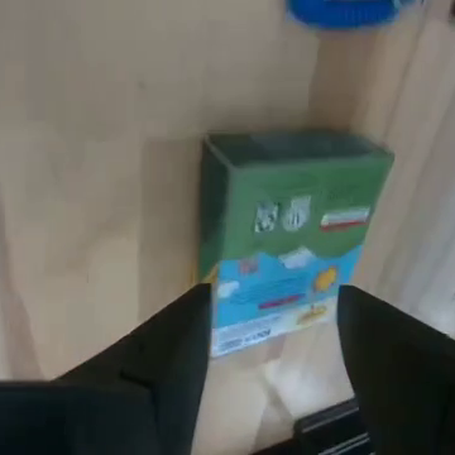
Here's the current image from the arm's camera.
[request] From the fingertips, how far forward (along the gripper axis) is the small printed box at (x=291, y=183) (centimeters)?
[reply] 4.9 centimeters in the pointing direction.
